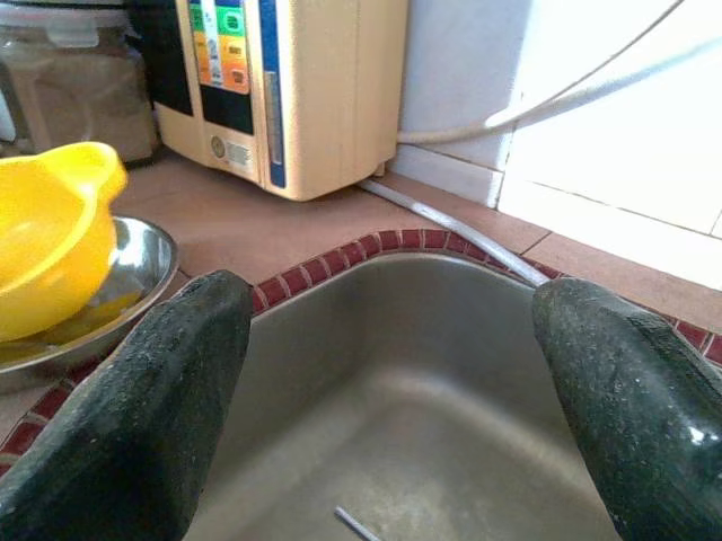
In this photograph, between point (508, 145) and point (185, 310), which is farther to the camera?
point (508, 145)

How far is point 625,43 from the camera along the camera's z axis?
303 millimetres

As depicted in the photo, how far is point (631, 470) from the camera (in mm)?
67

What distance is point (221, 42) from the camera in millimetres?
344

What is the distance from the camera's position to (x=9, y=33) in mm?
376

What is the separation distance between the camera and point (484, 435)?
0.380 m

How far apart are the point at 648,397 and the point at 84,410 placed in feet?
0.250

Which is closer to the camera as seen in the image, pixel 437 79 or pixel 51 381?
pixel 51 381

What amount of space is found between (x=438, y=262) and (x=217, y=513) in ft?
0.812

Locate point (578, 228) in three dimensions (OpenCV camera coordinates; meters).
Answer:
(0.183, -0.029, 0.376)

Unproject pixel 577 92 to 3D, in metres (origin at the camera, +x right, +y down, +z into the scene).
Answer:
(0.166, -0.129, 0.341)

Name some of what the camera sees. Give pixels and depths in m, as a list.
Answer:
- stainless steel sink basin [417,339]: 0.393 m

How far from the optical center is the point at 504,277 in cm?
33.8

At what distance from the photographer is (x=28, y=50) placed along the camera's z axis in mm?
377

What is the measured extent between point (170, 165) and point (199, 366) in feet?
1.489

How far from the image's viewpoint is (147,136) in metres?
0.454

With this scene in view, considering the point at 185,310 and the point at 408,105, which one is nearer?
the point at 185,310

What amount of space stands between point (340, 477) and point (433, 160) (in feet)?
0.992
